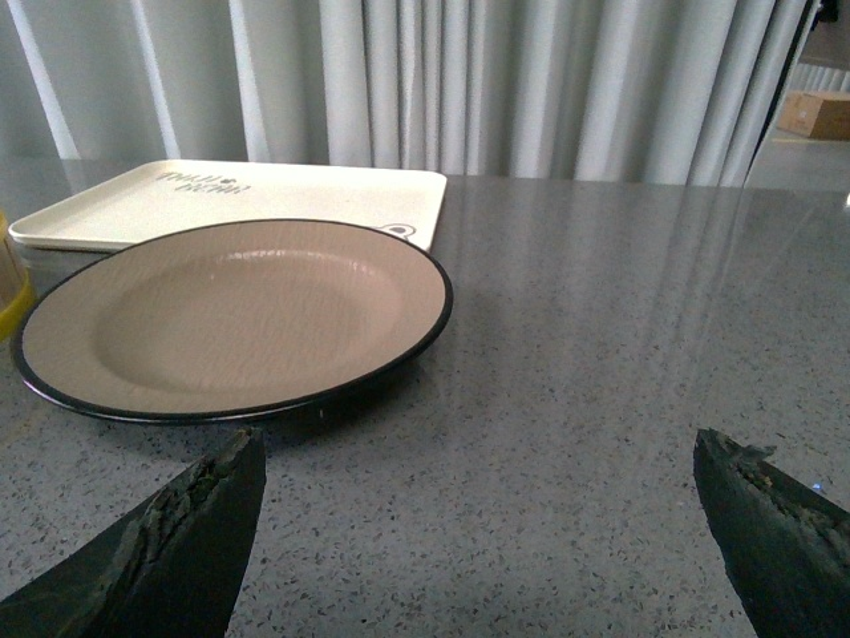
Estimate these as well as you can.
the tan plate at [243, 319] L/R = left
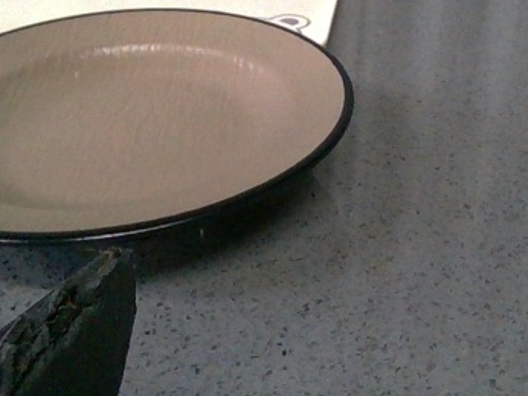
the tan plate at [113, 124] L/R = left
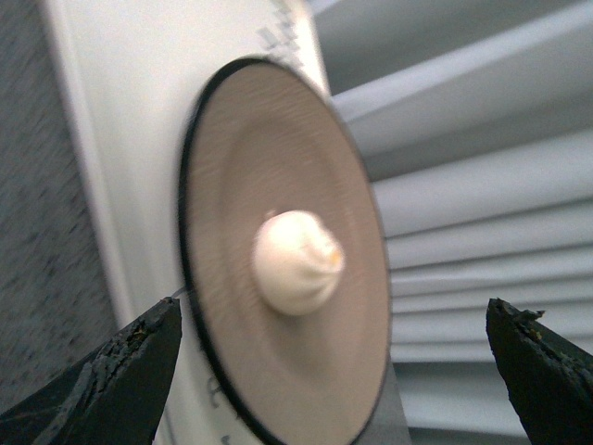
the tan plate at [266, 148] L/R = left
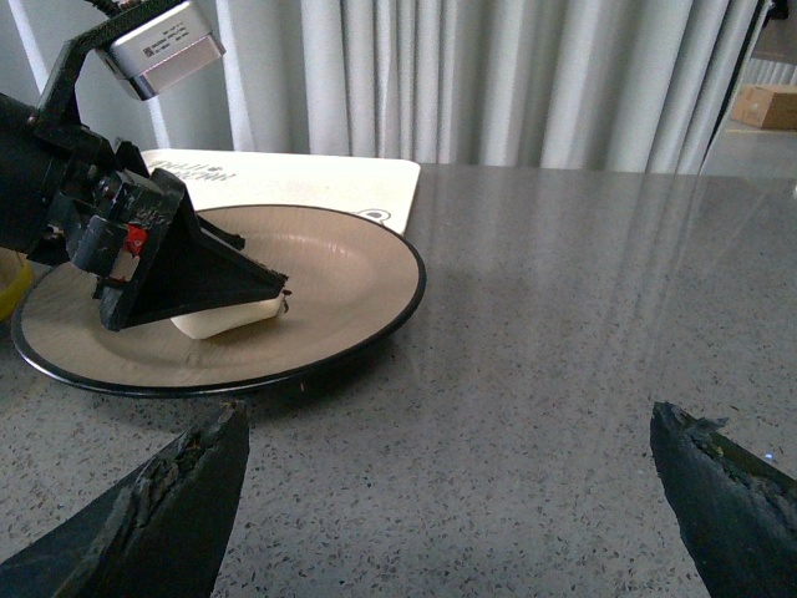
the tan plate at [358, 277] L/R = left
